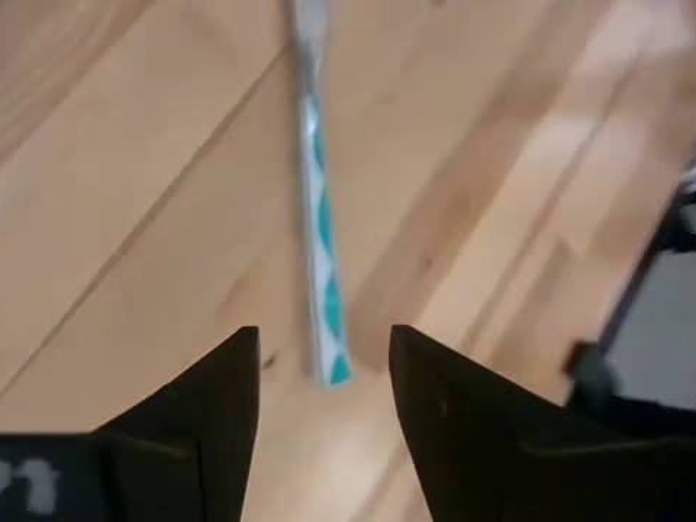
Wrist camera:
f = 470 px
alignment offset from the gripper axis to the white-and-teal patterned utensil at x=305, y=23:
left by 0 cm, up by 8 cm
the white-and-teal patterned utensil at x=305, y=23 approach depth from the jaw tips:
11 cm
